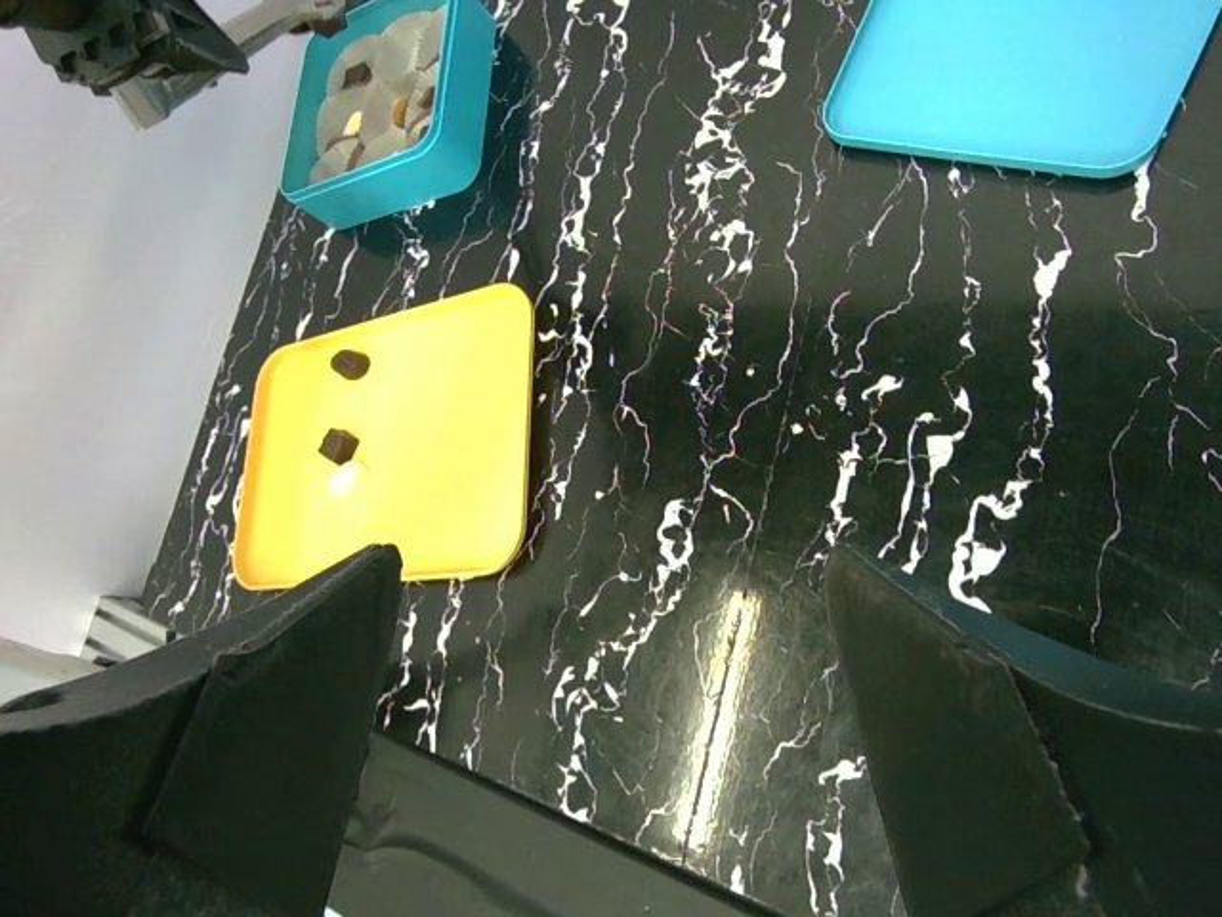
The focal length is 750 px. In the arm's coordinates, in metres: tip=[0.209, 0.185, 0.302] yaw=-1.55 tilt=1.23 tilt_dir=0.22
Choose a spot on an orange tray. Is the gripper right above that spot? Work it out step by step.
Orange tray: pixel (430, 486)
Where the gripper would land: (890, 650)
Error right in the image ~ -0.318 m
Error up in the image ~ 0.134 m
Image right, in the arm's axes = (cos(yaw), sin(yaw)) = (cos(-1.55), sin(-1.55)) = (0.021, -1.000)
Image up, in the arm's axes = (-sin(yaw), cos(yaw)) = (1.000, 0.021)
Move = error right * image right + error up * image up = -0.318 * (0.021, -1.000) + 0.134 * (1.000, 0.021) = (0.127, 0.321) m
Target = tip + move = (0.209, 0.185) + (0.127, 0.321) = (0.336, 0.506) m
Distance to move = sqrt(0.127**2 + 0.321**2) = 0.345 m
Lined up (within 0.02 m)? 0.345 >= 0.02, so no
